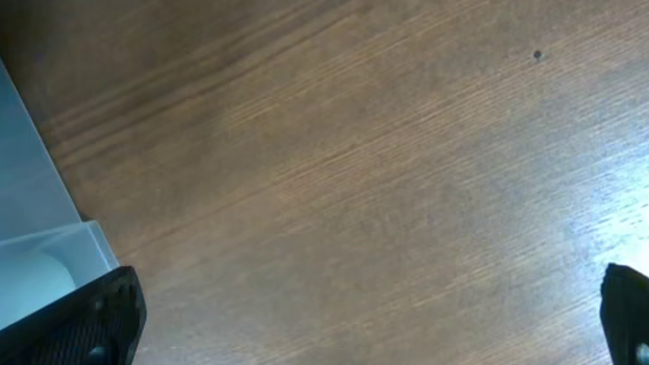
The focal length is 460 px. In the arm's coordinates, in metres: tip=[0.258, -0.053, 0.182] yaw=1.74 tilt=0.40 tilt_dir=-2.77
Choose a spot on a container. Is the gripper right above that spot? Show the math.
Container: at (10, 251)
Going straight down, the gripper lands at: (389, 171)
Error right in the picture ≈ -0.212 m
Error up in the picture ≈ -0.044 m
Picture right, in the arm's axes = (cos(yaw), sin(yaw)) = (cos(1.74), sin(1.74)) = (-0.168, 0.986)
Picture up, in the arm's axes = (-sin(yaw), cos(yaw)) = (-0.986, -0.168)
Move = error right × picture right + error up × picture up = -0.212 × (-0.168, 0.986) + (-0.044) × (-0.986, -0.168) = (0.079, -0.202) m
Target = tip + move = (0.258, -0.053) + (0.079, -0.202) = (0.337, -0.255) m
Length of the move = √(0.079² + (-0.202)²) = 0.217 m
Lined up (within 0.02 m)? 0.217 ≥ 0.02, so no
